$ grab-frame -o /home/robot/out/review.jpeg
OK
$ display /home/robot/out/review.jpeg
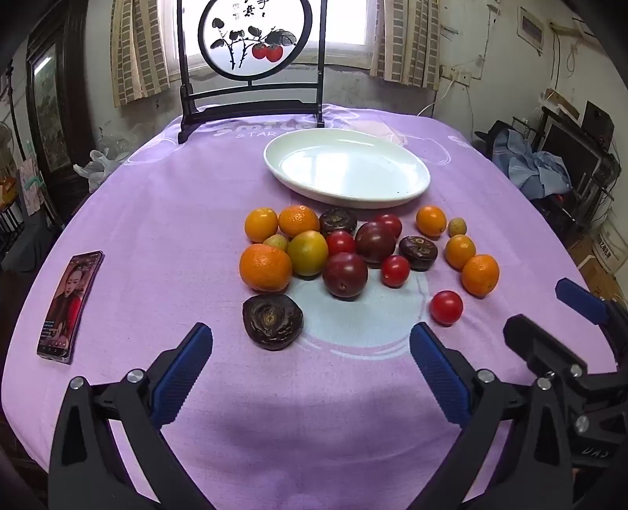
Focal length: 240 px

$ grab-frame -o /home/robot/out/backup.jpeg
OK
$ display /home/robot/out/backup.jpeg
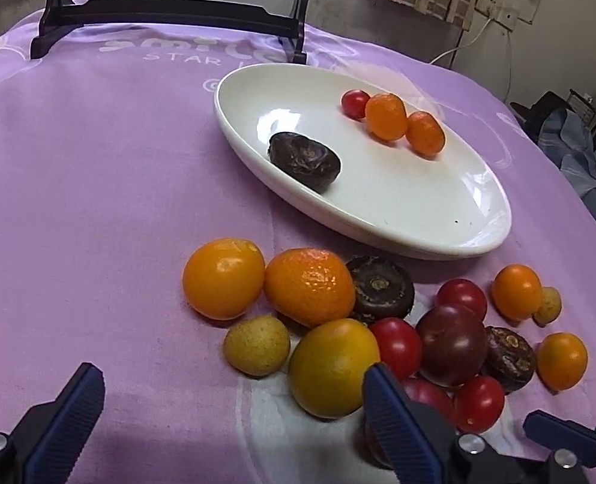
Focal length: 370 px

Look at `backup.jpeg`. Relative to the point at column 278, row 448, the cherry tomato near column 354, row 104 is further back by two hundred nine millimetres.
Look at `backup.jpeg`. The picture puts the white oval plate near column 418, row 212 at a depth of two hundred sixty-eight millimetres.
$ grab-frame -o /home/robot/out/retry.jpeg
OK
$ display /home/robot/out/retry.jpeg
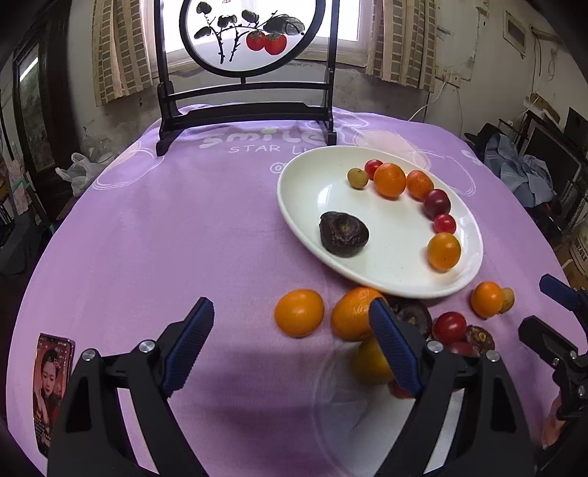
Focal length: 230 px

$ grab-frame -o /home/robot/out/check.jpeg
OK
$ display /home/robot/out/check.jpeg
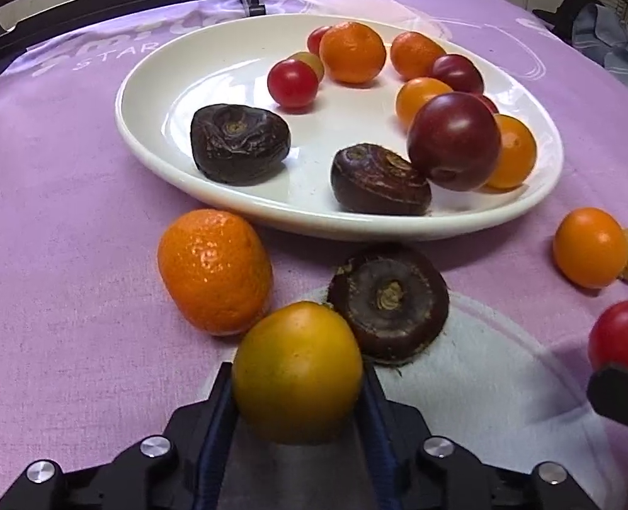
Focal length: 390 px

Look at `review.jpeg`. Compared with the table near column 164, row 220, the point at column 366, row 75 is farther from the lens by six hundred twenty-eight millimetres.
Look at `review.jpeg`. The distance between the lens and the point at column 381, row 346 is one hundred eighty millimetres.
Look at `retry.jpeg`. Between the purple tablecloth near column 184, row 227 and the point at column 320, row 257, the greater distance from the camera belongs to the purple tablecloth near column 184, row 227.
